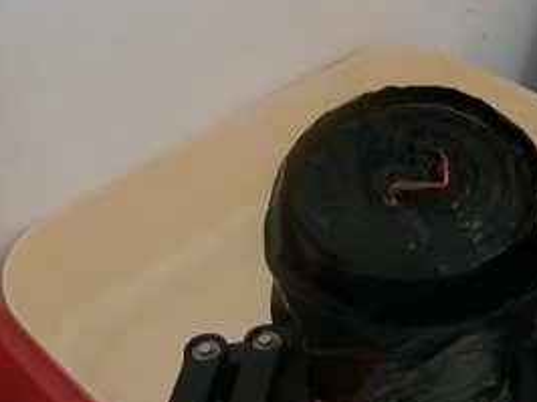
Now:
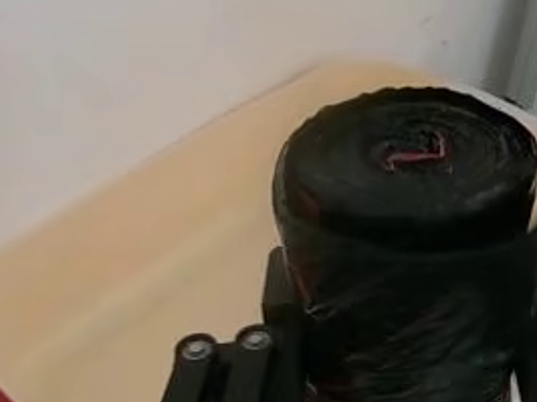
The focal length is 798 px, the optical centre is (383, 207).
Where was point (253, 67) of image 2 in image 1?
[295, 50]
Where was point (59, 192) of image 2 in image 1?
[104, 164]
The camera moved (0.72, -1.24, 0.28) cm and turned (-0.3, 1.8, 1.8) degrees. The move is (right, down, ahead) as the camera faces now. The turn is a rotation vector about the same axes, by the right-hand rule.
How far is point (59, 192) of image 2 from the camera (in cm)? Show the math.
Match in image 1: (104, 164)
Lens distortion: small
Without the rotation = (104, 164) rotated by (0.3, -1.8, -1.8) degrees = (74, 169)
Disparity in y = 169 - 192 = -23 px
Pixels from centre = 169 - 207 = -38 px
Depth = (focal length * move down - pixels from centre * move ahead) / disparity = (798 * (-1.24) - (-38) * 0.28) / (-23) = (-989.52 - (-10.64)) / (-23) = -978.88 / (-23) = 42.6 cm
